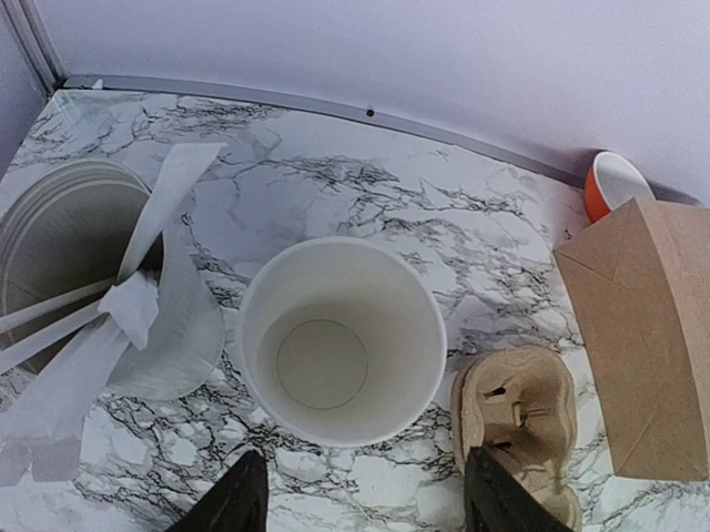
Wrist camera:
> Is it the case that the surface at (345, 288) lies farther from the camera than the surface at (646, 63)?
No
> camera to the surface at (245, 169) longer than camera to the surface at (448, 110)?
No
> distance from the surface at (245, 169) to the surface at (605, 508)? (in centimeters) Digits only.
49.8
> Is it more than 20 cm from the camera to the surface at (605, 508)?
Yes
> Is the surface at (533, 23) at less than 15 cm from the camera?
No
